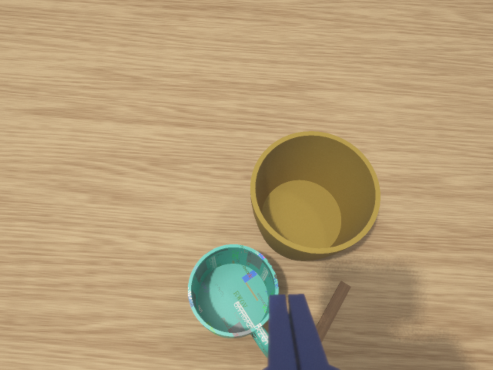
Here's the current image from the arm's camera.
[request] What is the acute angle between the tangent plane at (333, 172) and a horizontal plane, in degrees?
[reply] 82
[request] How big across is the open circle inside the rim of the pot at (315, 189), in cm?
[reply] 10.4
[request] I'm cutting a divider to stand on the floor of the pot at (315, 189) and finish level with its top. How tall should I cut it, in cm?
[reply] 8.1
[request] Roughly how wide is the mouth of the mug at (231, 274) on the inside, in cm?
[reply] 6.9
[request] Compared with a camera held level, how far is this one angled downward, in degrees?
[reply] 68
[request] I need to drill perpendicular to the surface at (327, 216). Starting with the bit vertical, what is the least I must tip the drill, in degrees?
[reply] 0
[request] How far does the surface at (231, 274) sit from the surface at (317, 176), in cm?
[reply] 13.3
